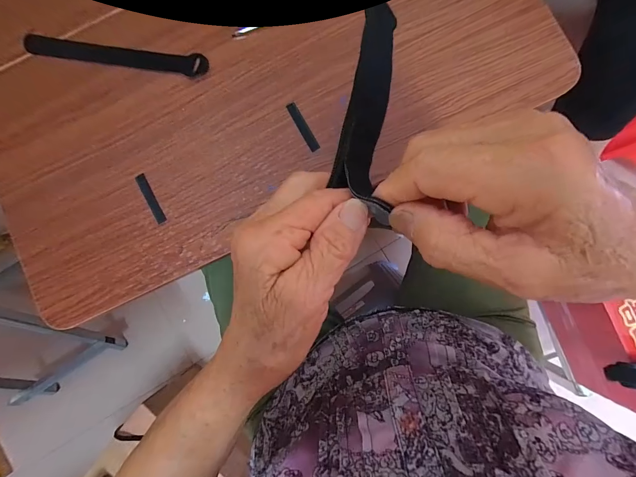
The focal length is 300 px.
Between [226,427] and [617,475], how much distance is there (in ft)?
0.707

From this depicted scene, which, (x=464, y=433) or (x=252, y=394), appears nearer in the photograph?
(x=252, y=394)

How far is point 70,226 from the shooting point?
30.1 cm

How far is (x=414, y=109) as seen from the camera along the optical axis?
0.956ft

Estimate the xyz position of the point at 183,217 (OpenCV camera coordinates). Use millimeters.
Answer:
(-134, -21, 296)

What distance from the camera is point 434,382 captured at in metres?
0.228

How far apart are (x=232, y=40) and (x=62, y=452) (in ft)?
4.124

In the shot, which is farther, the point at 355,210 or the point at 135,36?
the point at 135,36

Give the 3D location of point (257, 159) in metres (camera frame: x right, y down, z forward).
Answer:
(-0.061, -0.081, 0.303)

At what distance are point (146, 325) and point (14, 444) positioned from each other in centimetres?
40.9

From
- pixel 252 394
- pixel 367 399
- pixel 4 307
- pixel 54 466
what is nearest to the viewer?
pixel 252 394

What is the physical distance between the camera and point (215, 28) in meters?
0.312

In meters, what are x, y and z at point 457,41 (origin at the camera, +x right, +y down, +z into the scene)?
(0.136, -0.193, 0.291)

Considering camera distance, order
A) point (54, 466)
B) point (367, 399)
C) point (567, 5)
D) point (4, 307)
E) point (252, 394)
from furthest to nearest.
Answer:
point (567, 5) > point (54, 466) > point (4, 307) > point (367, 399) > point (252, 394)

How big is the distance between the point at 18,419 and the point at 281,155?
3.487 ft

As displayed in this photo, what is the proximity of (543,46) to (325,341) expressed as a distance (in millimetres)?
377

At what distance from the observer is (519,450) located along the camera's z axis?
0.171 metres

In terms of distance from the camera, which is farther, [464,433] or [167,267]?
[167,267]

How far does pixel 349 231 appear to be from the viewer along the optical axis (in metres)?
0.150

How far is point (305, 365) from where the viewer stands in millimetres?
340

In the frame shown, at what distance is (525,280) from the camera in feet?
0.357

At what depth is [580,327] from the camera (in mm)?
500

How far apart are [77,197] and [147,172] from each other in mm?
73
